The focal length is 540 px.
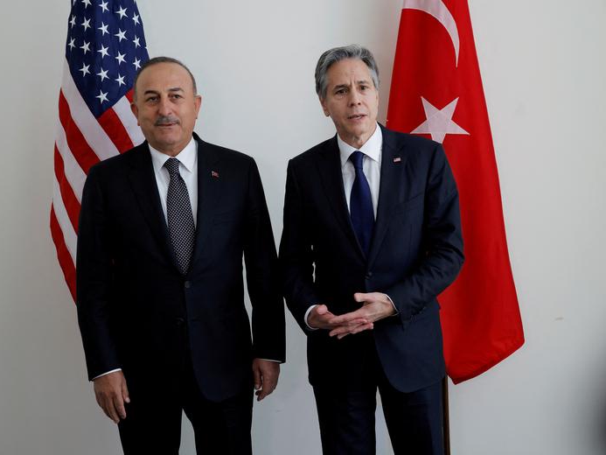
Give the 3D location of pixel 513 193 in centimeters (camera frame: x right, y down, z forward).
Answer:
(93, -15, 240)

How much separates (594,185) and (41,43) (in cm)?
259

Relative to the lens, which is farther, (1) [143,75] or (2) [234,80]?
(2) [234,80]

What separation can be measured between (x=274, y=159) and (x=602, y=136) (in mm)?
1447

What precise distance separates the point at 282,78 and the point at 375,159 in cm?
99

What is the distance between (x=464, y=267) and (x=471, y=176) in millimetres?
357

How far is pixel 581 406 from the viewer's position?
2.47 metres

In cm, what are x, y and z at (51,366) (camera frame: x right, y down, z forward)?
(-122, 67, 259)

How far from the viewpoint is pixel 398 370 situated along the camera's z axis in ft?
4.98

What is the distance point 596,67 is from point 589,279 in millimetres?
927

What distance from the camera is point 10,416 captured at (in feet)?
8.59

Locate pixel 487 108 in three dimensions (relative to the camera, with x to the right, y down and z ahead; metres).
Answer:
(0.81, -0.52, 2.37)

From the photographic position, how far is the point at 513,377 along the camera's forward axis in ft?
8.09

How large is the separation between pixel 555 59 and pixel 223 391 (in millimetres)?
1951

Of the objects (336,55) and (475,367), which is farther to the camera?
(475,367)

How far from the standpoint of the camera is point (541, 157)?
2.38 metres

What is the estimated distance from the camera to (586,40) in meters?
2.34

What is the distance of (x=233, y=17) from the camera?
7.97ft

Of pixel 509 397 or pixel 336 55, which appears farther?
pixel 509 397

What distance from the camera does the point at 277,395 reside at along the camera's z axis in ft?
8.35

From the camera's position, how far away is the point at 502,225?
212 cm
